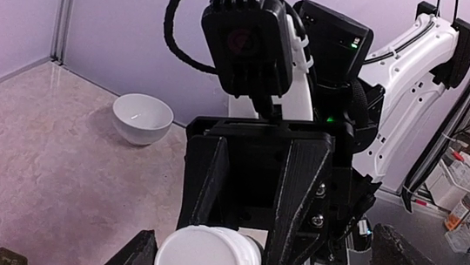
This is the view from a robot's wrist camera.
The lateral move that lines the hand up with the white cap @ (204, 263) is 1.9 cm left.
